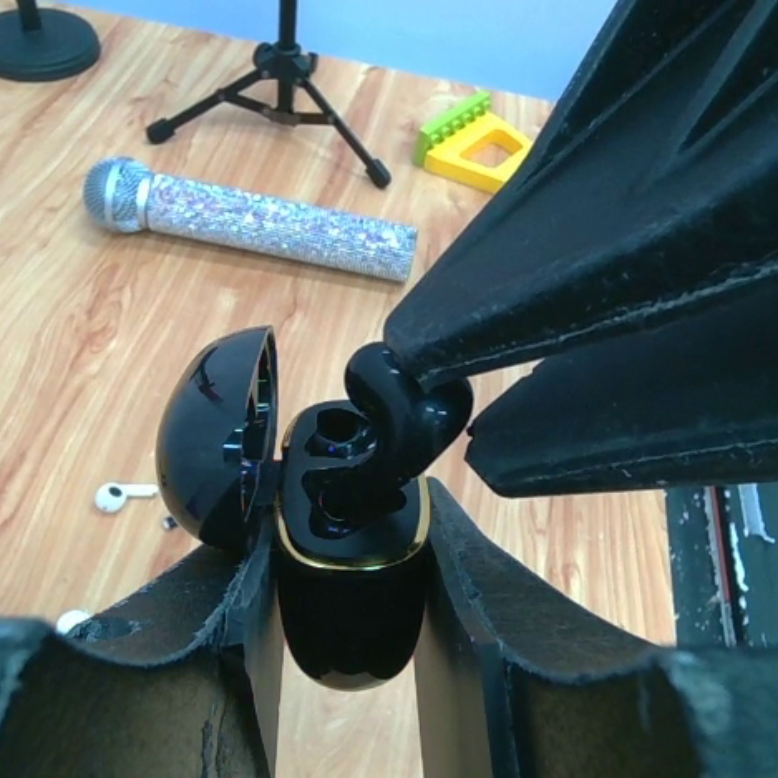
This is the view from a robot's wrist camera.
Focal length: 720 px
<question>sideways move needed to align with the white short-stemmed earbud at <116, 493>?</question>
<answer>Left by 0.130 m</answer>
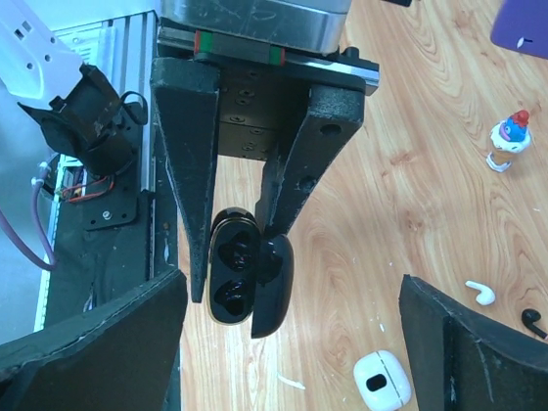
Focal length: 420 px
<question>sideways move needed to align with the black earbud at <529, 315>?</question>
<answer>Right by 0.220 m</answer>
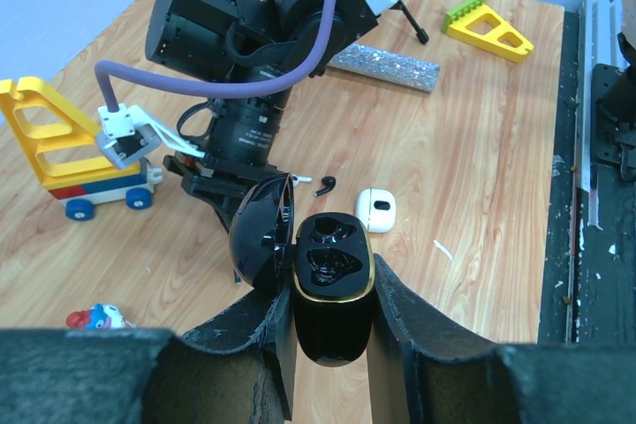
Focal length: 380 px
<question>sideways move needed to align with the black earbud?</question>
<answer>Left by 0.009 m</answer>
